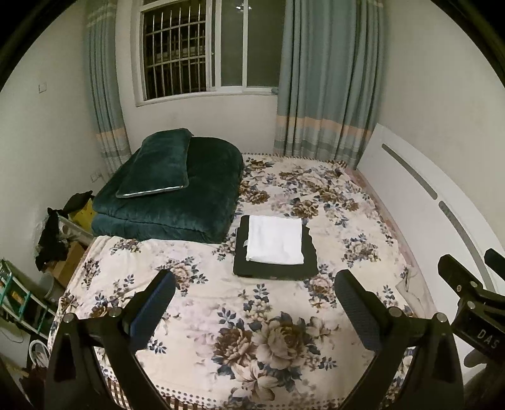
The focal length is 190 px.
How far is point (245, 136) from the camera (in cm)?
164.7
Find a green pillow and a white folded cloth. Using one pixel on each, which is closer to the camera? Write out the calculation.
Green pillow: pixel (158, 163), depth ~ 91.8 cm
White folded cloth: pixel (274, 239), depth ~ 70.2 cm
Depths: 70.2 < 91.8
Closer to the camera: white folded cloth
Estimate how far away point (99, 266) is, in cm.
69.0
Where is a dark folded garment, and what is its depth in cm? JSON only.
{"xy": [274, 265], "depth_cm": 68.1}
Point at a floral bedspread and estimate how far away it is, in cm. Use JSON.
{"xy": [253, 340], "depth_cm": 54.5}
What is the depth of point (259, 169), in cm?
132.1
